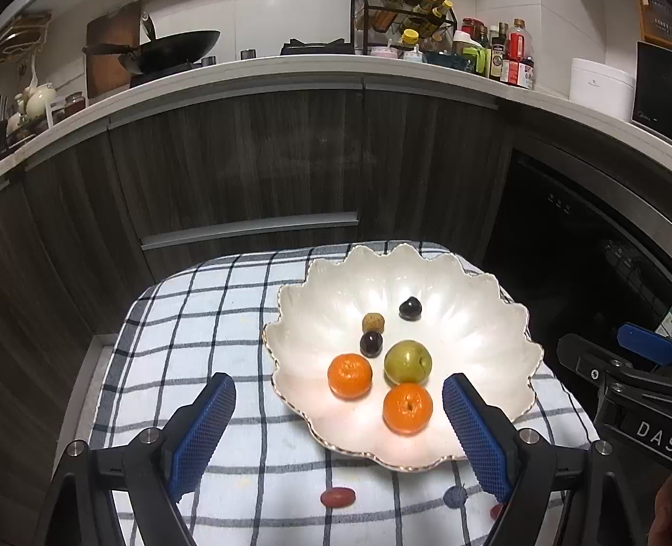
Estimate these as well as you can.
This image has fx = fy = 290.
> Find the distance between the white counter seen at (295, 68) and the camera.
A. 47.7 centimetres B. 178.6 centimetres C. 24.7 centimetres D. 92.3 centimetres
A
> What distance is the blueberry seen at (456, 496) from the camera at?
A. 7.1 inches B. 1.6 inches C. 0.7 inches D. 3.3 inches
A
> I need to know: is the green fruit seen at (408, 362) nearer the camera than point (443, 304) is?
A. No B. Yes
B
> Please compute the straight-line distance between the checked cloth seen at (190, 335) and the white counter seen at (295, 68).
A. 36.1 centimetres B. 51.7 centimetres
B
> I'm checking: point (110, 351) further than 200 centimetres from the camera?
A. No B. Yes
A
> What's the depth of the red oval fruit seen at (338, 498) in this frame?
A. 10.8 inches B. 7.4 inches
B
